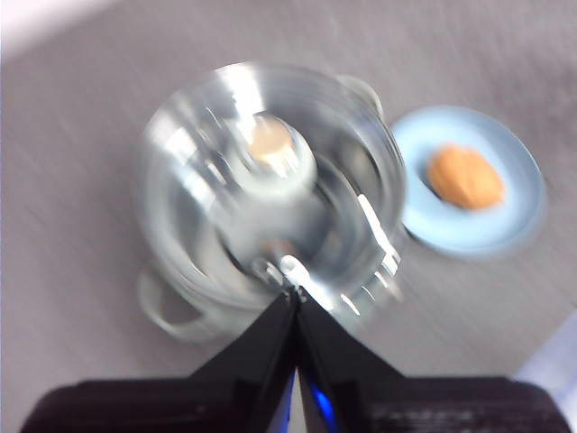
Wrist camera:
the lid located at <270, 189> z distance from camera (cm) = 34.9
point <212, 56> z distance from camera (cm) = 66.6
point <499, 27> z distance from camera (cm) = 66.7
point <17, 115> z distance from camera (cm) = 63.5
point <301, 338> z distance from camera (cm) = 10.4
